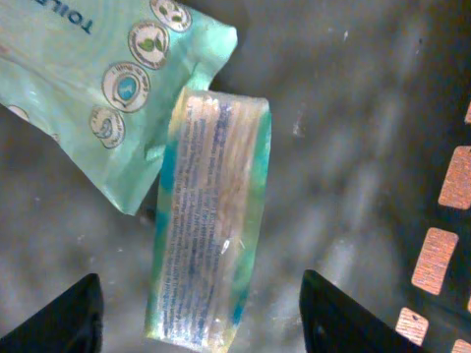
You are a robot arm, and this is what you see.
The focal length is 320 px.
Is the teal packet at (109,53) positioned less than 10cm from the arm's fingertips? Return a boolean. -> true
